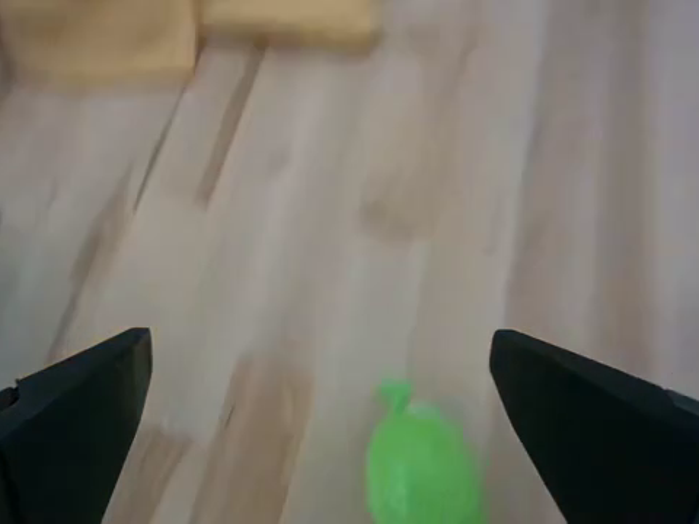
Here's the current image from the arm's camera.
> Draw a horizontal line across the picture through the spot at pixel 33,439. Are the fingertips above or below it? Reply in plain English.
The fingertips appear above the spot at pixel 33,439 in the picture.
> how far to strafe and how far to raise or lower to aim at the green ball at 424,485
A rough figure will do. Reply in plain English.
Translate 5 centimeters right and 10 centimeters down.
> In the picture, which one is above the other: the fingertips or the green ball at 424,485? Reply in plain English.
The fingertips appear above the green ball at 424,485 in the picture.
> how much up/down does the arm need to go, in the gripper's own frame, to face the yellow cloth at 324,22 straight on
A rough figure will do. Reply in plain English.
Moving 10 centimeters up aligns it.
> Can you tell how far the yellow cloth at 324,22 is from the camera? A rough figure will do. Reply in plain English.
It's about 32 centimeters away.
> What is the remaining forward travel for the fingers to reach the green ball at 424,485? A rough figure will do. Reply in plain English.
About 6 centimeters.
